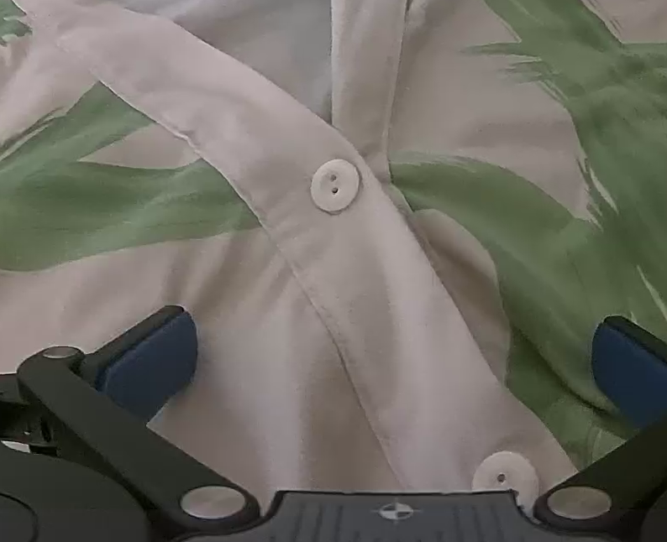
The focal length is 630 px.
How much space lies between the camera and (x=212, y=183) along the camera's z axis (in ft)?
0.591

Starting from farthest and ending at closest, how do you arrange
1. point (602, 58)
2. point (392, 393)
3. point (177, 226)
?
point (602, 58)
point (177, 226)
point (392, 393)

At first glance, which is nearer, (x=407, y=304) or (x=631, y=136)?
(x=407, y=304)

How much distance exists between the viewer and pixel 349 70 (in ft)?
0.651

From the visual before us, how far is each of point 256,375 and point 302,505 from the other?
3.22 inches

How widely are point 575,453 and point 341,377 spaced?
0.057 metres

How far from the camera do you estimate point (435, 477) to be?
13.2 centimetres

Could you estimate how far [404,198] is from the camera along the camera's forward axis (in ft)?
0.570

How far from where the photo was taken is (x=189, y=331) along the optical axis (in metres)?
0.146

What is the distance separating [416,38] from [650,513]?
0.186 meters

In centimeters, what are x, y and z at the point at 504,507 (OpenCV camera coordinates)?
(1.8, 2.7, 6.6)

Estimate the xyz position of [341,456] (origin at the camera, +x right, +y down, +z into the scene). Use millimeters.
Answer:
(1, 42, 138)

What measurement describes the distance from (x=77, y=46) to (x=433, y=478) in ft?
0.633

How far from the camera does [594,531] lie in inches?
2.39

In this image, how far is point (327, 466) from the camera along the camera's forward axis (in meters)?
0.137

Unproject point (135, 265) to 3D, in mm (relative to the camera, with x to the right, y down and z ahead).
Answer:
(-55, 0, 168)

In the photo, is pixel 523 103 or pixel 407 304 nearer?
pixel 407 304

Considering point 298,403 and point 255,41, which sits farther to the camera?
point 255,41

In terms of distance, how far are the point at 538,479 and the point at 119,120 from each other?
164 mm

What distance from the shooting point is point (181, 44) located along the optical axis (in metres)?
0.211

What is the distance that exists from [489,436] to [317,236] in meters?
0.068

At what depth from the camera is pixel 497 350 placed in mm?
149

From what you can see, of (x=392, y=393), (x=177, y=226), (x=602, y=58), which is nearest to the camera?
(x=392, y=393)
